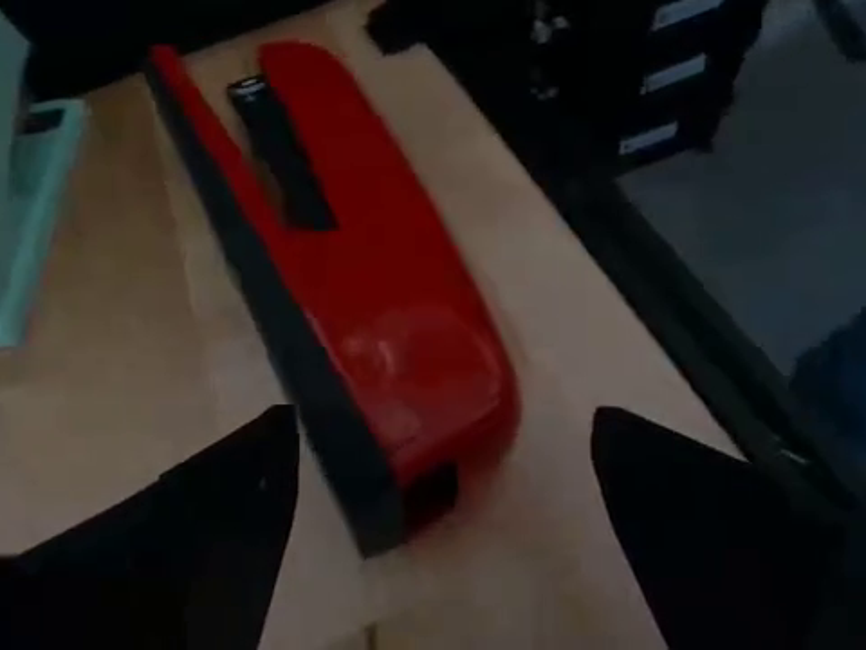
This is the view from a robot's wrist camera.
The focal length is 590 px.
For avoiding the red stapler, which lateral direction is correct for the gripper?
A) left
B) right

B)

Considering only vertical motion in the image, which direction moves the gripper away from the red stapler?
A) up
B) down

B)

